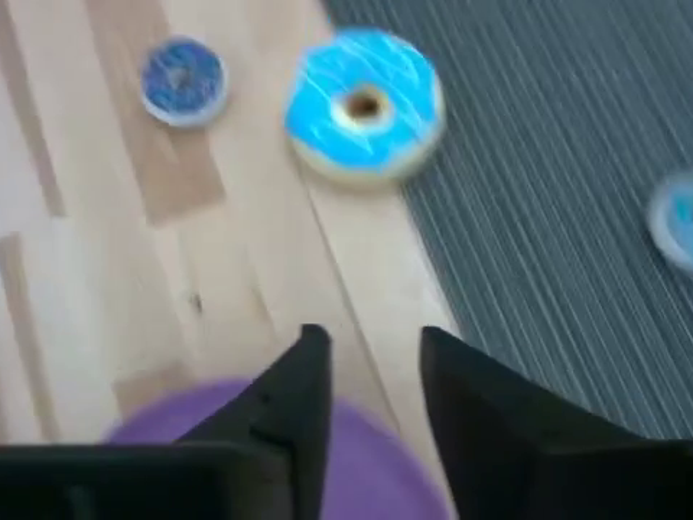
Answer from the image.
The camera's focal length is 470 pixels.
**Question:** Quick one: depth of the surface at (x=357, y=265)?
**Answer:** The depth is 24.6 centimetres.

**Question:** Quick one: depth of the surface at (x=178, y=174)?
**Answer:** The depth is 25.8 centimetres.

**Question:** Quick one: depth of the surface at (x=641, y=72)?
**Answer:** The depth is 26.6 centimetres.

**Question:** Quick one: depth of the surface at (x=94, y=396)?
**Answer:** The depth is 23.4 centimetres.

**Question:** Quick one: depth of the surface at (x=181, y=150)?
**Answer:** The depth is 26.1 centimetres.

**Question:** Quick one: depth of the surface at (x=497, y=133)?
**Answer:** The depth is 26.0 centimetres.

